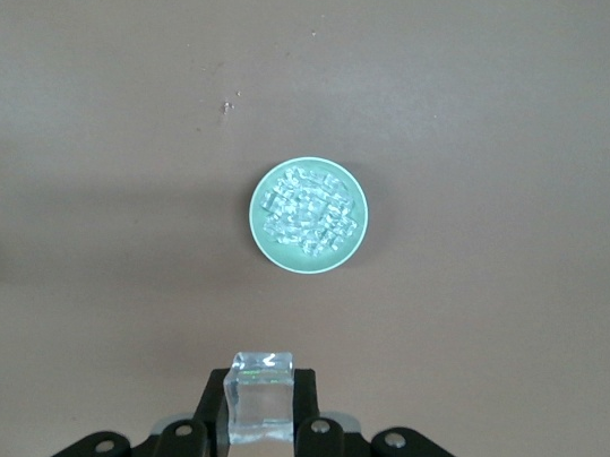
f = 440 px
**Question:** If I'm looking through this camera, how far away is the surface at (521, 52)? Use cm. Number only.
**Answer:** 51.1

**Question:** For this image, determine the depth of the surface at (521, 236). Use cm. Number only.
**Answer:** 55.4

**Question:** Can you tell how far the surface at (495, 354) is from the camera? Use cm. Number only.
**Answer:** 58.6

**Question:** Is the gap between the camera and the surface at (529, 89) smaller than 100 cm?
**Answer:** Yes.

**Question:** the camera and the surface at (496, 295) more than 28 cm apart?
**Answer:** Yes.

